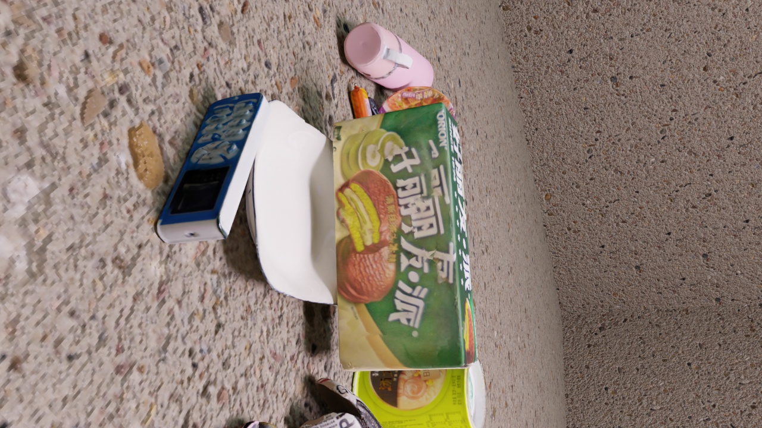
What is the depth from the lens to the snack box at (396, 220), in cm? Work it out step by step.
Edges: (396, 110), (408, 369)
Actual size across the line of sight: about 24.4 cm
Size in pixels = sqrt((408 - 396)^2 + (369 - 110)^2) = 259 px
Focal length: about 550 px
Distance = focal length * actual size / size in pixels = 550 * 24.4 / 259 = 51.8 cm
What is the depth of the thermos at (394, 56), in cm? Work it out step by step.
Edges: (349, 32), (431, 86)
Actual size across the line of sight: about 13.2 cm
Size in pixels = sqrt((431 - 349)^2 + (86 - 32)^2) = 98 px
Distance = focal length * actual size / size in pixels = 550 * 13.2 / 98 = 74.1 cm
